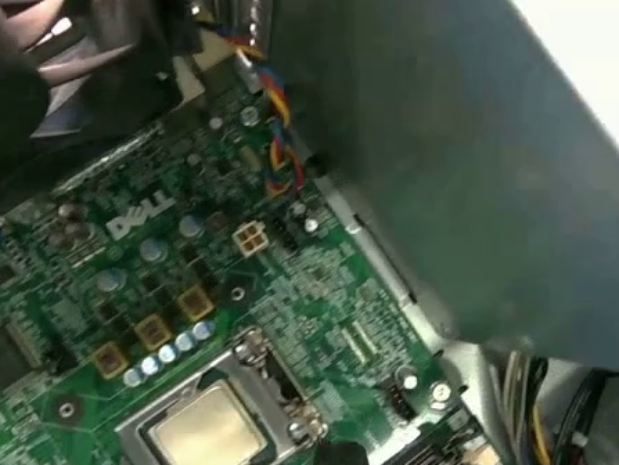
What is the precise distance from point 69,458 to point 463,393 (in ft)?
0.513

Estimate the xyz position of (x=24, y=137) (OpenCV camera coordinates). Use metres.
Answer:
(-0.068, -0.023, 0.129)

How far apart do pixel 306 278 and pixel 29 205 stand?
0.357 feet

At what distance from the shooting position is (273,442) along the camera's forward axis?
20.3 centimetres

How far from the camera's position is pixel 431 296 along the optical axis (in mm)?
208

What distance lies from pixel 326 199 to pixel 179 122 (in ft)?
0.217

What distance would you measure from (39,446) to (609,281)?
19.5 cm

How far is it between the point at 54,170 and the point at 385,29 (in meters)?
0.104

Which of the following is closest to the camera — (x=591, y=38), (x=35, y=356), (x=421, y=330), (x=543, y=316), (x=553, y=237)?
(x=591, y=38)

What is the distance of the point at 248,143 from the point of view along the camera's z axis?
221mm

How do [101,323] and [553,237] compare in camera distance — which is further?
[101,323]

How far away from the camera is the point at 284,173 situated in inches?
8.67

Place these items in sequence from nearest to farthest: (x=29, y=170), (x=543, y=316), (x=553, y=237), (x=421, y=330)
(x=553, y=237) → (x=543, y=316) → (x=29, y=170) → (x=421, y=330)

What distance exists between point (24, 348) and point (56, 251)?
1.47 inches

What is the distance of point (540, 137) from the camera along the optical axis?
0.314 feet

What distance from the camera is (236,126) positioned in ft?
0.726

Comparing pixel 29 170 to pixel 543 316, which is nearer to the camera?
pixel 543 316

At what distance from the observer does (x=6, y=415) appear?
0.198m

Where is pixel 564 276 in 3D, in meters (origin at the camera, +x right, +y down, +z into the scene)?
(0.054, 0.009, 0.116)

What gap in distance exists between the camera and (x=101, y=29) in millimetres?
144

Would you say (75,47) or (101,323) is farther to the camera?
(101,323)

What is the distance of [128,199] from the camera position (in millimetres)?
212

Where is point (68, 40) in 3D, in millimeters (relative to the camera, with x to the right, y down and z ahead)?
(-71, -56, 160)
